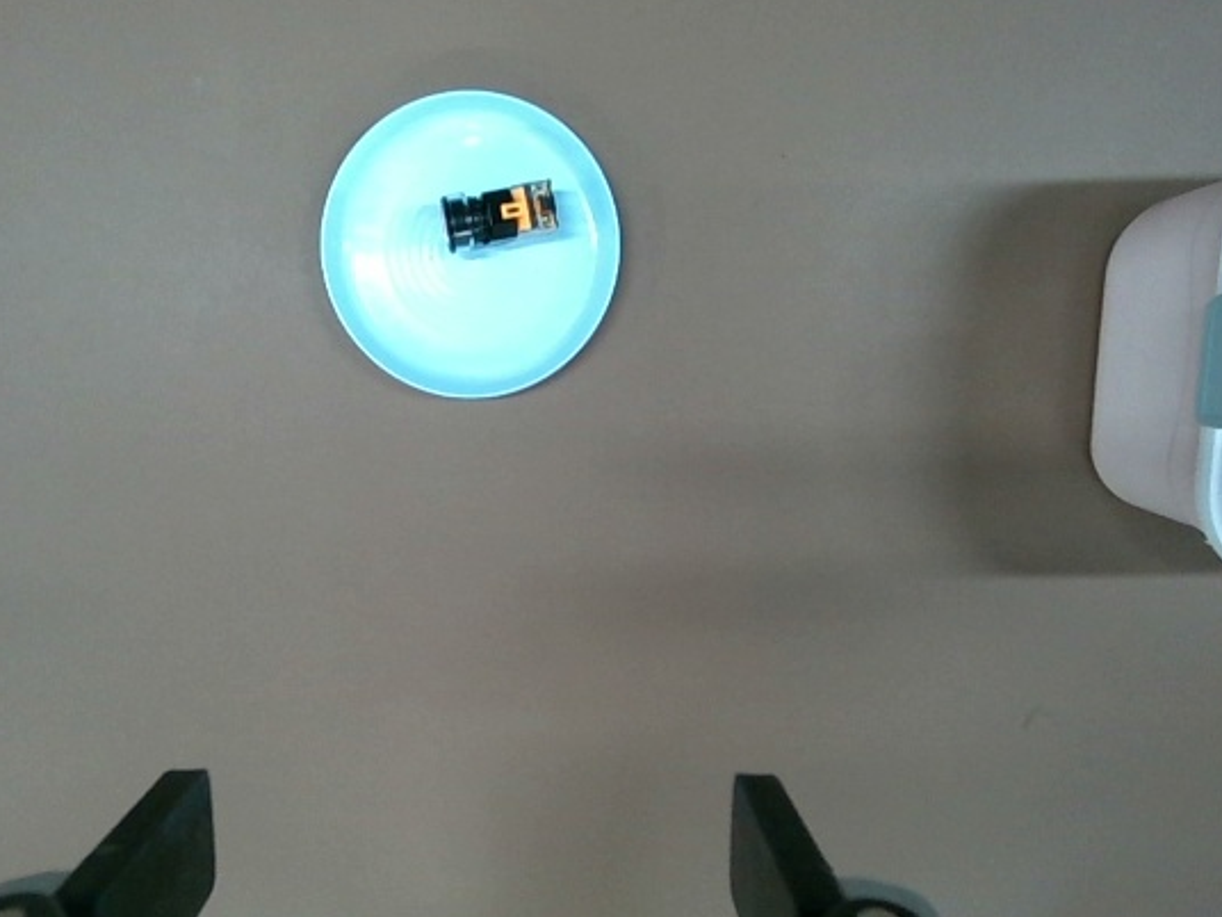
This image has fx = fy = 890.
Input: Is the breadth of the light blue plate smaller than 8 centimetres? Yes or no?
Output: No.
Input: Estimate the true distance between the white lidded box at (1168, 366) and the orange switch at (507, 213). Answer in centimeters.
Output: Around 38.4 centimetres.
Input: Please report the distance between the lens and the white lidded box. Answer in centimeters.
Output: Around 48.9 centimetres.
